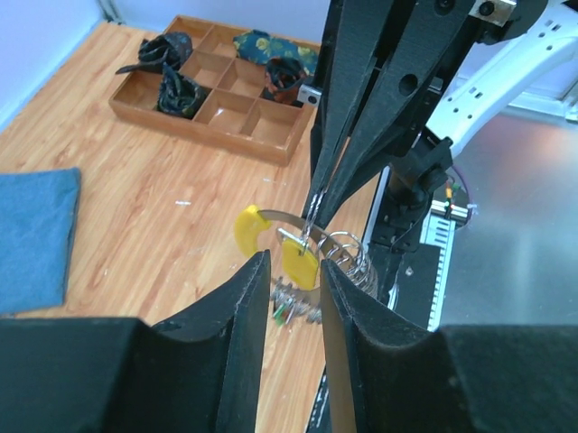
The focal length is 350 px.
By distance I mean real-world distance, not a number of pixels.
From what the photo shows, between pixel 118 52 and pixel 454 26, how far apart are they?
0.817 meters

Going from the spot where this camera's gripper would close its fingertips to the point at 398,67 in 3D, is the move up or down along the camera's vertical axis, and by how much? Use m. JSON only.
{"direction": "up", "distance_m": 0.086}

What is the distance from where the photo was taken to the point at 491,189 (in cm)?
58.1

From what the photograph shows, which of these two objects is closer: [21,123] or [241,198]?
[241,198]

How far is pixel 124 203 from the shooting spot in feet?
1.930

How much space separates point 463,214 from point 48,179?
68.3cm

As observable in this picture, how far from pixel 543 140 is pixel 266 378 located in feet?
2.034

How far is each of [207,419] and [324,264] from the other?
0.252ft

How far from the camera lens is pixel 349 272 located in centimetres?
17.2

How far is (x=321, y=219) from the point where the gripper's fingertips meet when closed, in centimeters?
3.3

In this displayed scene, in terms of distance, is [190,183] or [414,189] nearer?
[414,189]

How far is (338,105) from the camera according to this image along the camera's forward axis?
16.4cm

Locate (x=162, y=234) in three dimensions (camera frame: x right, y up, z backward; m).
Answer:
(-0.211, -0.023, -0.560)

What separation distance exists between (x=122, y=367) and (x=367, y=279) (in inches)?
6.08

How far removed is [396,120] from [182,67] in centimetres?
59.3

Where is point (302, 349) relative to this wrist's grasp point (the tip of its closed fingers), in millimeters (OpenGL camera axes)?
(11, -157, -326)

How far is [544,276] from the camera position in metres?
0.510

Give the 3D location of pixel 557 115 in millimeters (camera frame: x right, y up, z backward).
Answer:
(492, 196, -651)

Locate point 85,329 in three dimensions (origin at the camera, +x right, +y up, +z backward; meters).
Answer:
(-0.020, -0.011, -0.034)

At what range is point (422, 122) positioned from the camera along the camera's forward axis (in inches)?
7.77

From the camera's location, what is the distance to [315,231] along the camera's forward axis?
0.574 feet

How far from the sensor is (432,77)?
0.172 meters

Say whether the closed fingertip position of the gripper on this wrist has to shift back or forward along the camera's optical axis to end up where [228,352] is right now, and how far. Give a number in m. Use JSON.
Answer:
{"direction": "back", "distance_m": 0.085}

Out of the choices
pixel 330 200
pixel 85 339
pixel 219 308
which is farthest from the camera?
pixel 330 200

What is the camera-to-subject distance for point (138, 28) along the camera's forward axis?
0.799 m

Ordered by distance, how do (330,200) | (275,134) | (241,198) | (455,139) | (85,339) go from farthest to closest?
(275,134), (241,198), (455,139), (330,200), (85,339)

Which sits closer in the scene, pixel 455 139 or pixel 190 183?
pixel 455 139
